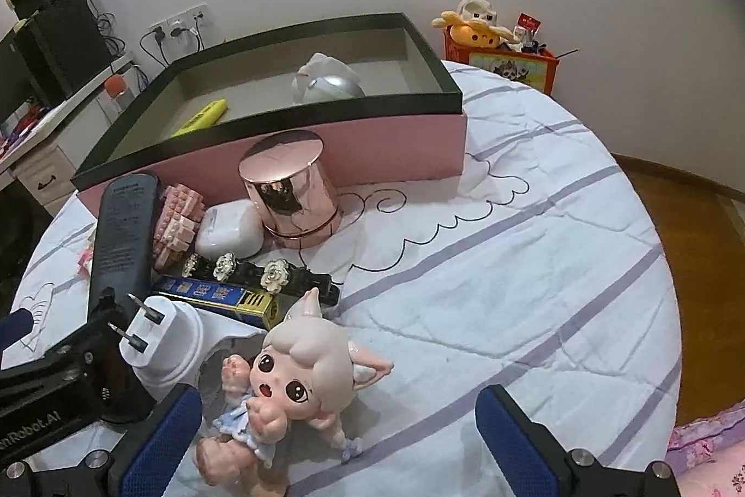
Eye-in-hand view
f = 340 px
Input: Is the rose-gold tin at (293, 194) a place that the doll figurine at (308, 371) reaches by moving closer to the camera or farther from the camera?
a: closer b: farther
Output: b
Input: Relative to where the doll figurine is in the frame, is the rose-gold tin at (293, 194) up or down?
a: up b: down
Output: a
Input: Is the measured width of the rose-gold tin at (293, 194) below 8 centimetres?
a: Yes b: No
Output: a
